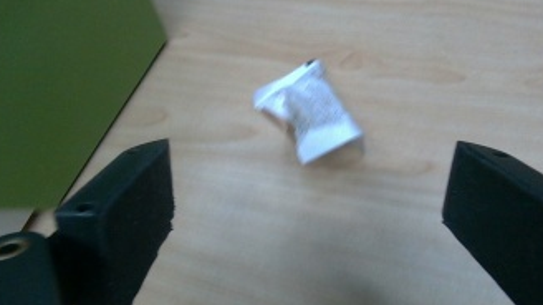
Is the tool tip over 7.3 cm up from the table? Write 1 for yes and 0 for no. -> 0.
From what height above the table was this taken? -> 14.4 cm.
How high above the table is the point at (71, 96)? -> 3.3 cm.
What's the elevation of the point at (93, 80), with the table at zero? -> 2.9 cm.
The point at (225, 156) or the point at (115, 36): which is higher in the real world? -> The point at (115, 36).
